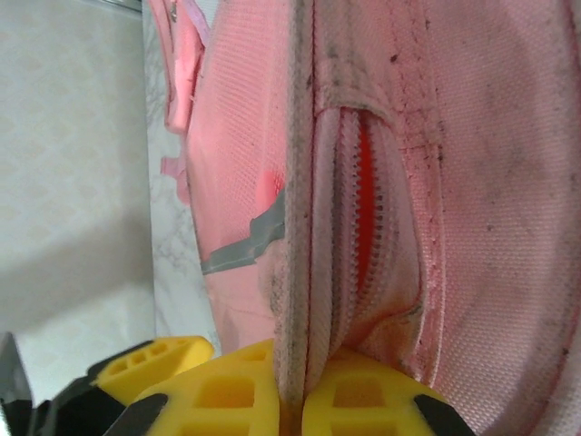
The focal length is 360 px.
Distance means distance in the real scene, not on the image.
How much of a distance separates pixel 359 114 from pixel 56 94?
25.99 inches

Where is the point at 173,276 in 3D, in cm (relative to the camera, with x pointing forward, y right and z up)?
(53.0, -17.3, -8.3)

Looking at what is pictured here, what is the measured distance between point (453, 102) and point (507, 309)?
62 millimetres

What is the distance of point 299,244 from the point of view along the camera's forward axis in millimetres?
74

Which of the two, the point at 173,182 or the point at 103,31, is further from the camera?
the point at 103,31

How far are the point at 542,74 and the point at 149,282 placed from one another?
0.679 metres

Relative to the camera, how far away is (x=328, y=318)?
75 mm

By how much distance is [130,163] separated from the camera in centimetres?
65.0

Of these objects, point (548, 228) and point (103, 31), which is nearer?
point (548, 228)

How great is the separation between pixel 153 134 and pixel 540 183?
56.8 centimetres

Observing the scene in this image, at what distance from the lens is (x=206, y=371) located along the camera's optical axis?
0.253ft

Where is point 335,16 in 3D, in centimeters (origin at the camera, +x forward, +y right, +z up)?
(7.9, 1.0, 4.6)

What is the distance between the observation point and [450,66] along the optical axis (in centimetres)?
10.3

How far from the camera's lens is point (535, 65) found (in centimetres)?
9.4

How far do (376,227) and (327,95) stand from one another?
31mm

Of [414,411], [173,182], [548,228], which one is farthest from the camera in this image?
[173,182]

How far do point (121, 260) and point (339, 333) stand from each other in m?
0.641

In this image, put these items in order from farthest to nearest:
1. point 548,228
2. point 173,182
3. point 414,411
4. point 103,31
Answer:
point 103,31, point 173,182, point 548,228, point 414,411

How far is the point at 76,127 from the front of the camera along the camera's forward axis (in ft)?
1.951

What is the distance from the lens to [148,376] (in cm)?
20.4

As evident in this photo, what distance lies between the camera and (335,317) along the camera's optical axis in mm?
79

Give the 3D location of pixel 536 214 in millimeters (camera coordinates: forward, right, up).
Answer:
(95, 66, 2)

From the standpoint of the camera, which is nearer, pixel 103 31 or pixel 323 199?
pixel 323 199
